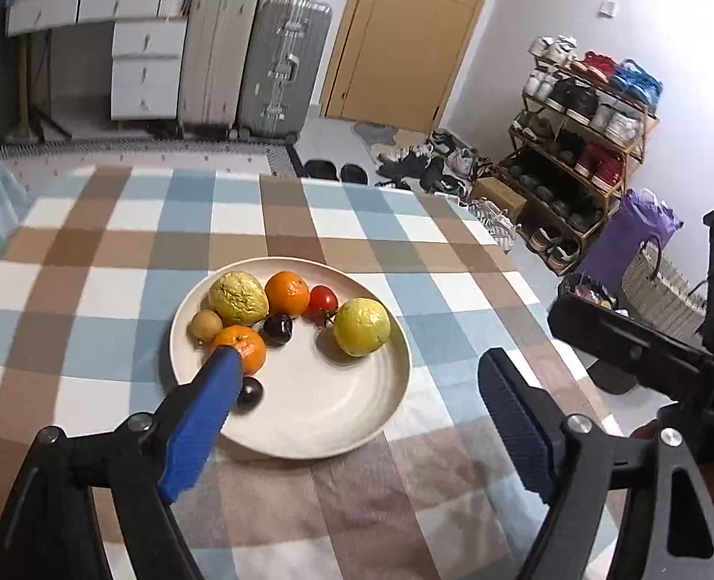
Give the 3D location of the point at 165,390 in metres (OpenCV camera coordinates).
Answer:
(-0.147, 0.081, 0.239)

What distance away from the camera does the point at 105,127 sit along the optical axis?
1331 millimetres

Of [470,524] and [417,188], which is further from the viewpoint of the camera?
[417,188]

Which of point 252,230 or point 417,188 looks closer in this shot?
point 252,230

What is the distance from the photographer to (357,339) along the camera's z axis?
0.290 meters

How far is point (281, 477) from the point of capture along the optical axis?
223 mm

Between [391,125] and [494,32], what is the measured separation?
1.074 metres

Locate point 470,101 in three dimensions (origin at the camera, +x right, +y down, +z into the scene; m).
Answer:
(0.836, -1.355, 2.232)

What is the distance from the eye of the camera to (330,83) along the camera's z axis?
6.603 ft

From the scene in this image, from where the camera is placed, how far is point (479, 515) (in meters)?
0.232

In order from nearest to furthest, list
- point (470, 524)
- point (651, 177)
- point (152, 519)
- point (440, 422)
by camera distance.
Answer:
point (152, 519) < point (470, 524) < point (440, 422) < point (651, 177)

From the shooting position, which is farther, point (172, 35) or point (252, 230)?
point (172, 35)

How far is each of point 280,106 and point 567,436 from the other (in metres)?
1.765

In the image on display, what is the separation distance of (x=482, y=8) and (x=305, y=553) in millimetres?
2866

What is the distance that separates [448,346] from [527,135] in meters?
1.603

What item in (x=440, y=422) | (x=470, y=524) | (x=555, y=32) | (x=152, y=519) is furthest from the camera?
(x=555, y=32)

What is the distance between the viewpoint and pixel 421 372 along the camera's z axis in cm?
32.6

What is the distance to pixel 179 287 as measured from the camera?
314mm

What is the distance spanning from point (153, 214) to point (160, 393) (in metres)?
0.241

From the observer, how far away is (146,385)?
23.7 centimetres

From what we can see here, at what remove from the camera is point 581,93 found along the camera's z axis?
1.157 metres

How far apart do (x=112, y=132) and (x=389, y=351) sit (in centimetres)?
179.1

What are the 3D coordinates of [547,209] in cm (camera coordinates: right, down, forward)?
(90.9, -36.6, 149.2)
